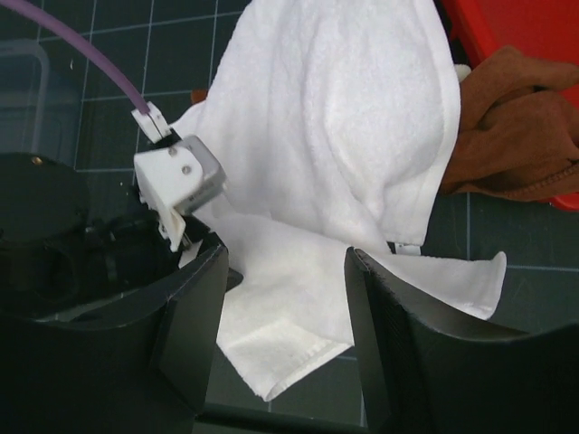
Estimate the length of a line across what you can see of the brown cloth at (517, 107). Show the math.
Actual size ≈ 12.2 cm
Opposite edges: (508, 198), (523, 56)
Apparent size = √((523 − 508)² + (198 − 56)²) = 143 px
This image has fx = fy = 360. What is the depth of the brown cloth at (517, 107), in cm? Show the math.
Distance = focal length × actual size ÷ apparent size = 360 × 12.2 ÷ 143 = 30.7 cm
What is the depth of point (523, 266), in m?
0.357
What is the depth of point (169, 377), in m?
0.082
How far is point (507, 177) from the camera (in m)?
0.311
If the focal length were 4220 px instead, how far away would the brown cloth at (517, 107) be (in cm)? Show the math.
Distance = focal length × actual size ÷ apparent size = 4220 × 12.2 ÷ 143 = 360.0 cm
